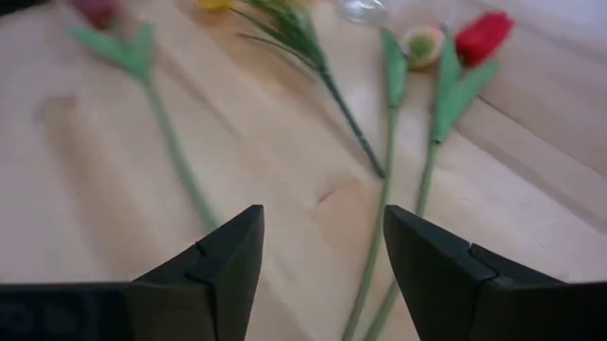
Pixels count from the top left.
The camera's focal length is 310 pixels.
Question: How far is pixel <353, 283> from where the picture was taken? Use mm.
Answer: 187 mm

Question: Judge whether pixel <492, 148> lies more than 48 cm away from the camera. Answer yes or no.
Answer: no

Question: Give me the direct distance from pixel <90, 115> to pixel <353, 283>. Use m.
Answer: 0.257 m

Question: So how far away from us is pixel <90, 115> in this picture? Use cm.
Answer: 26.5 cm

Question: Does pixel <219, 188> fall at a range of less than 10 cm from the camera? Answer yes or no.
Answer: no

